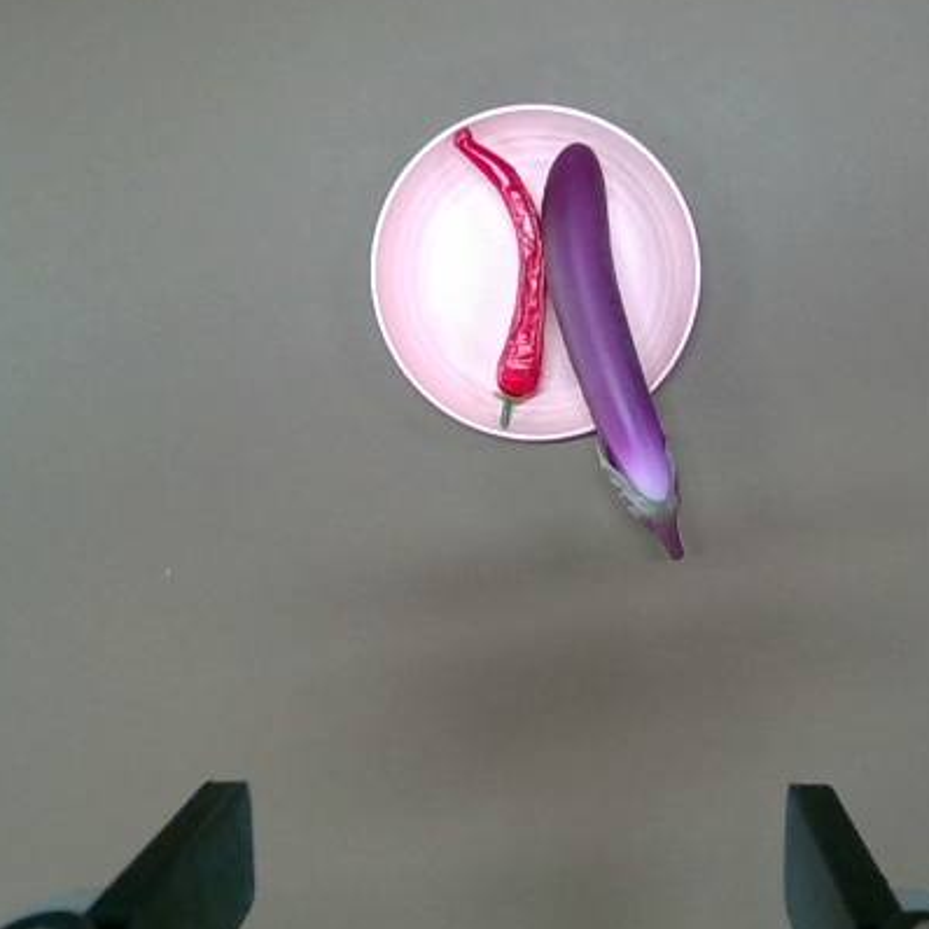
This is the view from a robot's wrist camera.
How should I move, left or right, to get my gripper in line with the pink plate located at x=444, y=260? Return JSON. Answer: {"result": "left"}
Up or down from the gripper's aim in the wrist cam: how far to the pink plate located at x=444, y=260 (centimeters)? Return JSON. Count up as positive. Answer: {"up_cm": 15.2}
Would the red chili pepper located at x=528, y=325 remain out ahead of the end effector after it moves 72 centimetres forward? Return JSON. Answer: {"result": false}
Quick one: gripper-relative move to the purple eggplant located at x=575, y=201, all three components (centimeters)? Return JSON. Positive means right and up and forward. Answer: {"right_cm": 0.7, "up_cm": 17.9, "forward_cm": 36.4}
